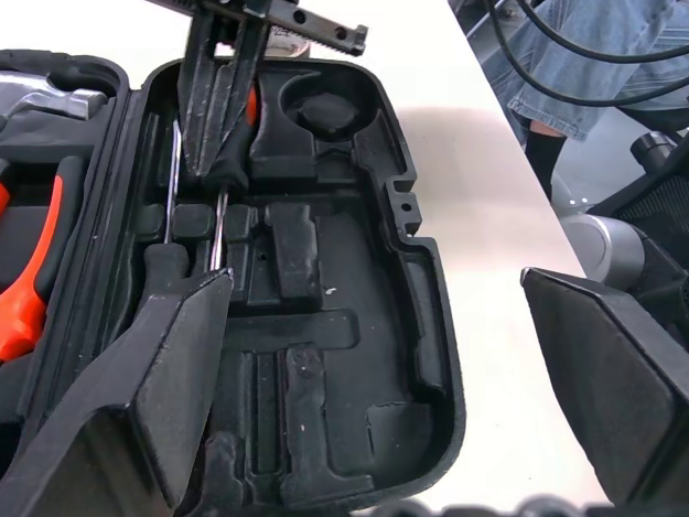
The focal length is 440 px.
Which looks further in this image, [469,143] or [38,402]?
[469,143]

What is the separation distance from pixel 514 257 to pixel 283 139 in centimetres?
13.8

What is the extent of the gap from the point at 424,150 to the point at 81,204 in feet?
0.625

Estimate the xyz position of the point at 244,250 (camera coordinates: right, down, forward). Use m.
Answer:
(-0.045, -0.003, 0.197)

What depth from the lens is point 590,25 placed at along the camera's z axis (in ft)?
2.565

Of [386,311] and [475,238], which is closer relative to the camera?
[386,311]

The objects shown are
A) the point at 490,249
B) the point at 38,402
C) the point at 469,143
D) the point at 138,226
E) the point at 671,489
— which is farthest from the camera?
the point at 469,143

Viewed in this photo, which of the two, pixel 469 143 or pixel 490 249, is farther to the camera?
pixel 469 143

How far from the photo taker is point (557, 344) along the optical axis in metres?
0.088

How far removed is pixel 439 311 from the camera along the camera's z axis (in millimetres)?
181

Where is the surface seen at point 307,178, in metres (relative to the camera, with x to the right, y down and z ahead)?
(-0.020, -0.042, 0.230)

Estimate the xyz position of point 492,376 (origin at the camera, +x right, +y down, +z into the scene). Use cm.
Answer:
(6.5, 5.2, 19.2)

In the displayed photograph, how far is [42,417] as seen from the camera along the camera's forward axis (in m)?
0.144

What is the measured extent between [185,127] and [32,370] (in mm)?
118

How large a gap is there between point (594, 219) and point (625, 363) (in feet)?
1.246

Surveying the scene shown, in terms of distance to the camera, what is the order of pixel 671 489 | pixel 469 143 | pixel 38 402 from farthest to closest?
pixel 469 143 → pixel 38 402 → pixel 671 489

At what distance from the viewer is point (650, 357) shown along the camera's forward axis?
63 mm

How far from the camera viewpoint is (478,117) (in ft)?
0.989

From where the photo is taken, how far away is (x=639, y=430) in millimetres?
64

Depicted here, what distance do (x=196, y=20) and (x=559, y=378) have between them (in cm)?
19.0

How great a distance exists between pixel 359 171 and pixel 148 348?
183 millimetres

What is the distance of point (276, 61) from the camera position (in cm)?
26.5

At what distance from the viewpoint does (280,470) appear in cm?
14.9
